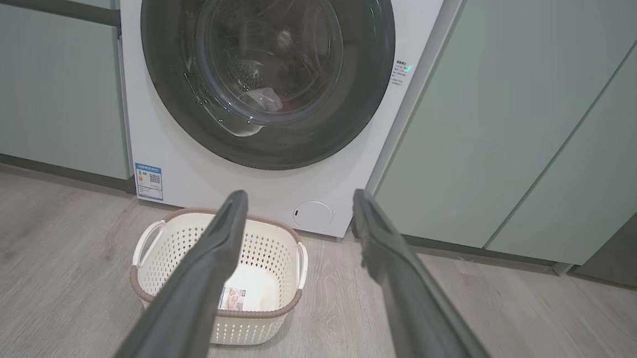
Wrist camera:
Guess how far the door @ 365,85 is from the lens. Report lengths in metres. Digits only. 0.54
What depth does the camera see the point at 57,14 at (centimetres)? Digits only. 48
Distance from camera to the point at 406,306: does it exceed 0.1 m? no
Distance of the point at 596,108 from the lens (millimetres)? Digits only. 630
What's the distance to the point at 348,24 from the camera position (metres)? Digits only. 0.50
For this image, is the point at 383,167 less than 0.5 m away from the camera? no
